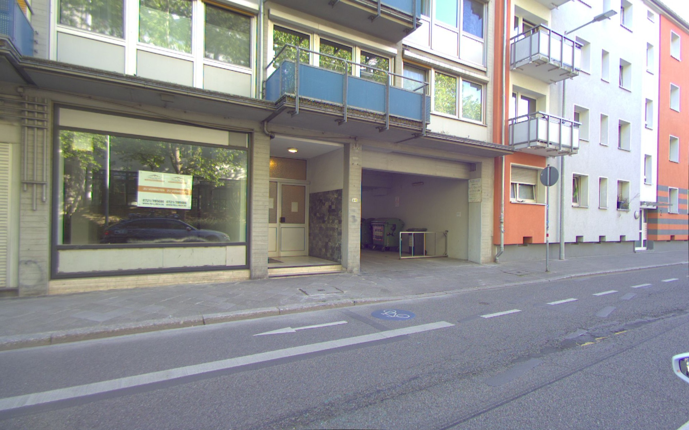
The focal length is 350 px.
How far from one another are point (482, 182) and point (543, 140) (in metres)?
2.35

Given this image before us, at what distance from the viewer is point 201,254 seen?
768 centimetres

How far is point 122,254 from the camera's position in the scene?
697 cm

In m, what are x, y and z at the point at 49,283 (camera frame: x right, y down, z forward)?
(-5.38, 1.16, 6.39)

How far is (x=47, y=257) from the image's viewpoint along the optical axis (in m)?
6.39

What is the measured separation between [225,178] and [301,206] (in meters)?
2.68

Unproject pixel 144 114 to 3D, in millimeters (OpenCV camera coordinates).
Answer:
(-4076, -1997, 7117)

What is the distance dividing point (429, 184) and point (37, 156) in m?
12.0

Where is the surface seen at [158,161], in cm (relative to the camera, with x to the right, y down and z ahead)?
(-710, -202, 1330)

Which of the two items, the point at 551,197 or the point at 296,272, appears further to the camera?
the point at 551,197

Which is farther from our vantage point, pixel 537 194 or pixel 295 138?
pixel 537 194

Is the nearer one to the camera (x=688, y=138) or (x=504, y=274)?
(x=504, y=274)

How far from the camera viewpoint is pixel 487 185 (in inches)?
483

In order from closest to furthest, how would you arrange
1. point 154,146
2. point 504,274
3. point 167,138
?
point 167,138, point 154,146, point 504,274

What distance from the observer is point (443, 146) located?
10872mm

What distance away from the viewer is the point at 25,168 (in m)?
6.16

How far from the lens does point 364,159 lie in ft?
33.9

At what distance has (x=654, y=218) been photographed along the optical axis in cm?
1883

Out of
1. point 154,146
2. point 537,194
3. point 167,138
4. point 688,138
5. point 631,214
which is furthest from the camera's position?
point 688,138

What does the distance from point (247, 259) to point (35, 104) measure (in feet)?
15.3

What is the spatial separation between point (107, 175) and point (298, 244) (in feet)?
37.5

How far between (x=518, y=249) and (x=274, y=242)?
8945 millimetres

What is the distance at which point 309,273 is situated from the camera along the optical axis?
877 cm
